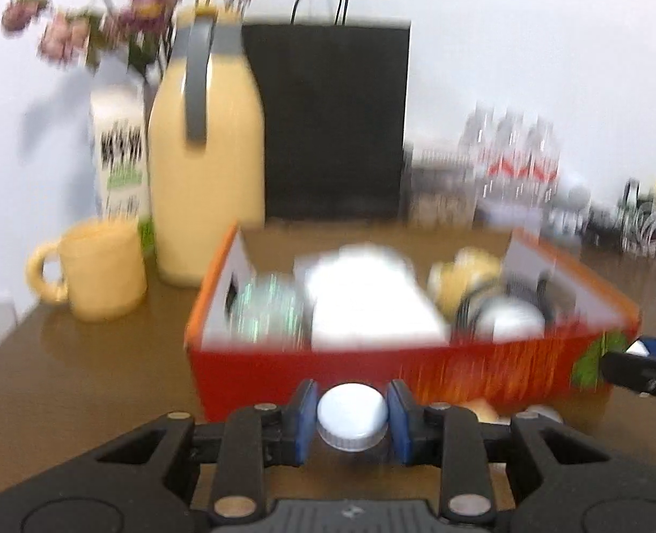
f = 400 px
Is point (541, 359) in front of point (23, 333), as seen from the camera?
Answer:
yep
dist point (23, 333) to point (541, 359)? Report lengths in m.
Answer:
0.472 m
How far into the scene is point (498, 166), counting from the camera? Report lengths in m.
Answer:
0.627 m
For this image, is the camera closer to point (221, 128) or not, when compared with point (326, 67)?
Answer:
yep
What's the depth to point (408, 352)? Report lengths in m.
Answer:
0.219 m
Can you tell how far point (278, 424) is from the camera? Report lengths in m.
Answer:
0.103 m
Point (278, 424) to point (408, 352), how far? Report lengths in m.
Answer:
0.130 m
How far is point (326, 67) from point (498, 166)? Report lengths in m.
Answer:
0.332 m
